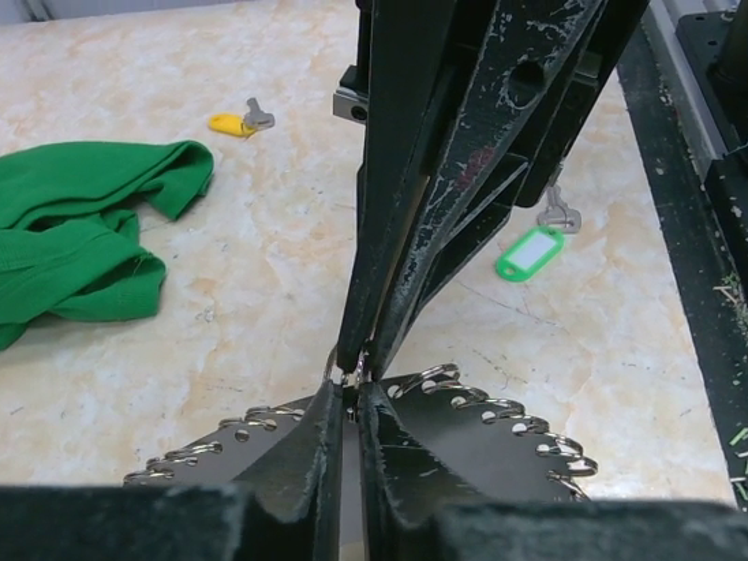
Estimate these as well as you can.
<question>Was the camera aimed too far right to have the green-tagged key at (541, 245) centred?</question>
<answer>no</answer>
<question>Turning the photo upside down by spinning it 180 degrees, on which side would the green-tagged key at (541, 245) appear, left or right?</question>
<answer>left</answer>
